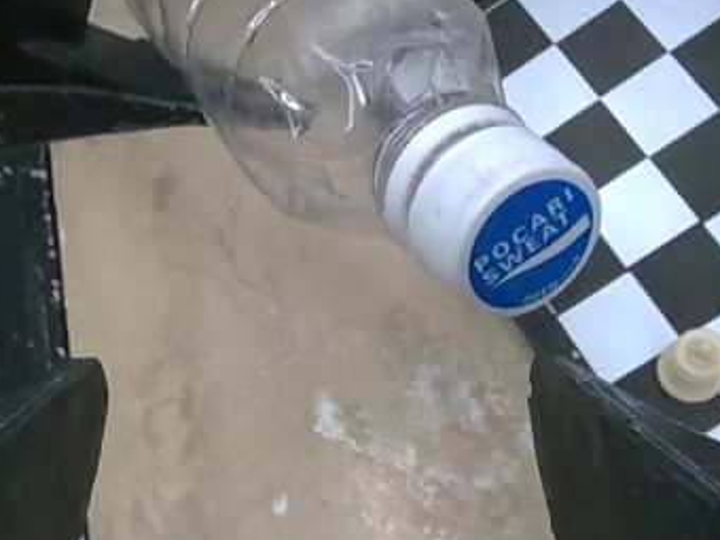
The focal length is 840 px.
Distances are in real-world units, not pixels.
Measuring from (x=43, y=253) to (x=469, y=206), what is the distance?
0.395 metres

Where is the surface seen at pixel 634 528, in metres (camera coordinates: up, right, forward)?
(-0.030, 0.032, 0.099)

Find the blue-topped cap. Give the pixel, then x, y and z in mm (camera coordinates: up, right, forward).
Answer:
(517, 231), at (6, 25, 132)

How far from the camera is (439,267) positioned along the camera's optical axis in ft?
0.451

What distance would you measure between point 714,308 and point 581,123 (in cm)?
9.9

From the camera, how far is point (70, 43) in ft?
0.758

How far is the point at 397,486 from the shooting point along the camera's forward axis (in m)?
0.385

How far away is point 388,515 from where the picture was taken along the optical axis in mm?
382

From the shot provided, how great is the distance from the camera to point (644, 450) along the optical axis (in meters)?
0.100

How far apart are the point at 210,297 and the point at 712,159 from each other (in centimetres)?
24.8

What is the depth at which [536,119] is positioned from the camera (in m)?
0.386

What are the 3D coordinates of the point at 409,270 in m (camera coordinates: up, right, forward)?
(0.000, 0.024, 0.408)

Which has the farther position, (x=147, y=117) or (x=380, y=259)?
(x=380, y=259)

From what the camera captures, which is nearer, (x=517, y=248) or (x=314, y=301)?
(x=517, y=248)

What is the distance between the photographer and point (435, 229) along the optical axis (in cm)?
13.5

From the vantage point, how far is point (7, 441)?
4.03 inches

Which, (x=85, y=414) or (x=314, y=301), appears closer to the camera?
(x=85, y=414)

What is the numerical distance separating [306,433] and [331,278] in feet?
0.253
